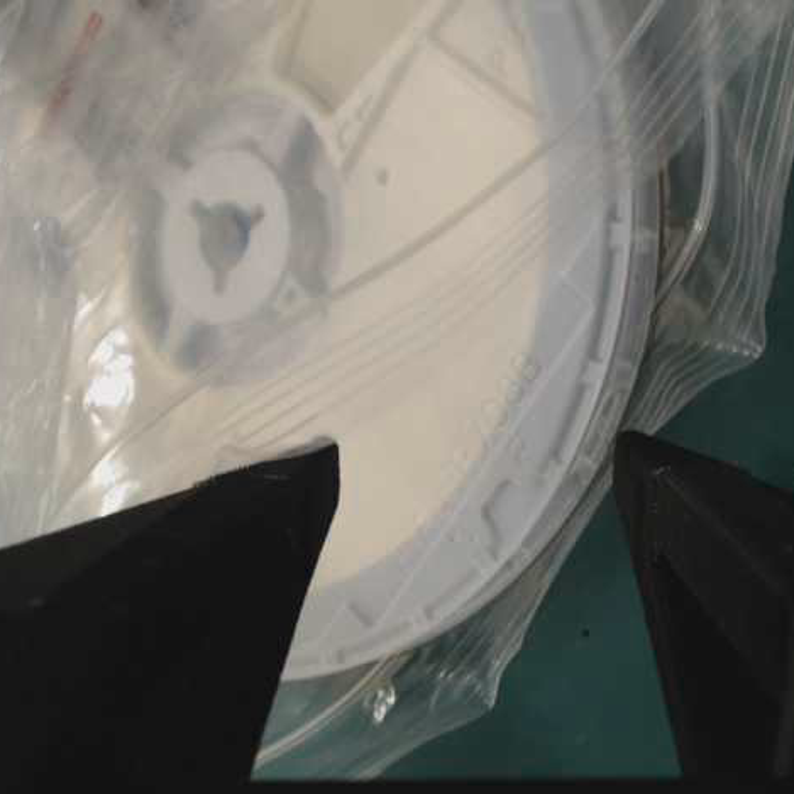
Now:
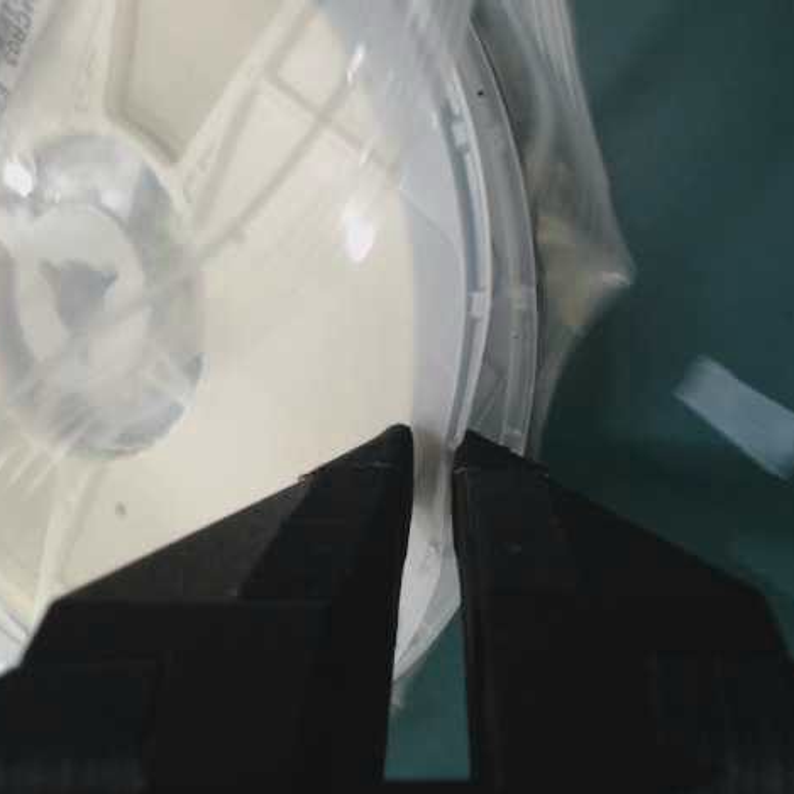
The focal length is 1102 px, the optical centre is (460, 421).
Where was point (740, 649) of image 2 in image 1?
on the gripper
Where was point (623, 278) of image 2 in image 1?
moved
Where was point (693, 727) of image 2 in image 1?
on the gripper
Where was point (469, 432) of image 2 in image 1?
moved
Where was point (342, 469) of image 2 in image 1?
on the gripper
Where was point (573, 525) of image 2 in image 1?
on the gripper
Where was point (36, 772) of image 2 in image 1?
on the gripper
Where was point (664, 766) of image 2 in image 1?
on the gripper
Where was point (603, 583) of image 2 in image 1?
on the gripper
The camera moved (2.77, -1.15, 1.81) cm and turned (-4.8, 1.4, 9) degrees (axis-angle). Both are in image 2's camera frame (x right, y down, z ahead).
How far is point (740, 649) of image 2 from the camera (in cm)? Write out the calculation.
Match in image 1: it moves with the camera, so can't triangulate
Estimated depth ≈ 7.8 cm
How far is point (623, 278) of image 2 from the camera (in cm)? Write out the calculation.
Match in image 1: it moved, so can't triangulate
Estimated depth ≈ 14.8 cm
